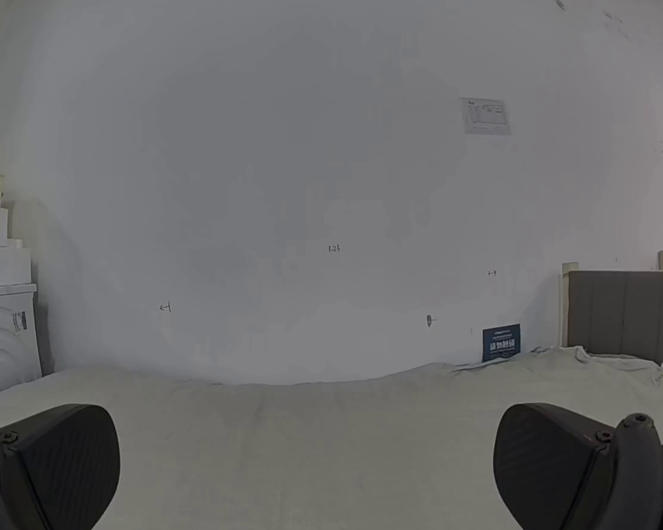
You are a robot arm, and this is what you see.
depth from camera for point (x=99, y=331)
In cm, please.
Maybe 115.8 centimetres.

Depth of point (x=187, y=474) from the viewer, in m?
The camera is 0.532 metres from point (x=187, y=474).

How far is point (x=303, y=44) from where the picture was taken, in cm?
Its depth is about 118.5 centimetres.

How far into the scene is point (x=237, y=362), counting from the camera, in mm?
1179 millimetres.

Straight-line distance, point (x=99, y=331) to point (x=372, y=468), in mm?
It comes to 1181 millimetres.

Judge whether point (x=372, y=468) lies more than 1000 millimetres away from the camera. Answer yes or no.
No.

